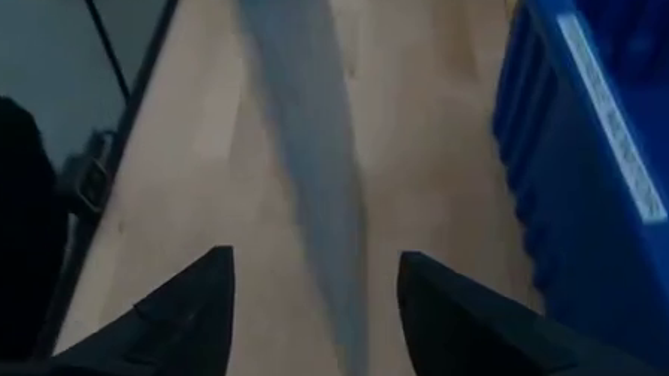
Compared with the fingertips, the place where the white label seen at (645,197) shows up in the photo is higher.
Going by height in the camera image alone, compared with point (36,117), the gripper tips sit lower.
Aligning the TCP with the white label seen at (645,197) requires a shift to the right.
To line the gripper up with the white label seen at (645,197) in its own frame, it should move 15 centimeters to the right and 2 centimeters down.
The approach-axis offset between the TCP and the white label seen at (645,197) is 10 centimeters.
